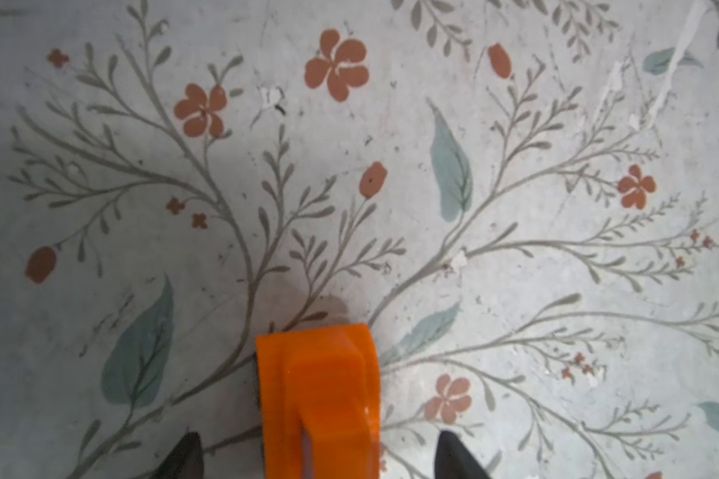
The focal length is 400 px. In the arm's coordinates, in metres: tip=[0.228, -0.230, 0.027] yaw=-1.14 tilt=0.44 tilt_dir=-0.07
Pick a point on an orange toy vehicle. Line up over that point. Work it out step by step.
Orange toy vehicle: at (319, 367)
Spot straight below the gripper: (314, 458)
Gap right in the image ~ -0.001 m
Gap up in the image ~ 0.022 m
Image right, in the arm's axes = (cos(yaw), sin(yaw)) = (cos(-1.14), sin(-1.14)) = (0.418, -0.909)
Image up, in the arm's axes = (-sin(yaw), cos(yaw)) = (0.909, 0.418)
Move = gap right * image right + gap up * image up = -0.001 * (0.418, -0.909) + 0.022 * (0.909, 0.418) = (0.020, 0.010) m
New position = tip + move = (0.228, -0.230) + (0.020, 0.010) = (0.248, -0.220) m
Length of the move = sqrt(0.020**2 + 0.010**2) = 0.022 m
Lined up before moving (within 0.02 m)? 0.022 >= 0.02, so no
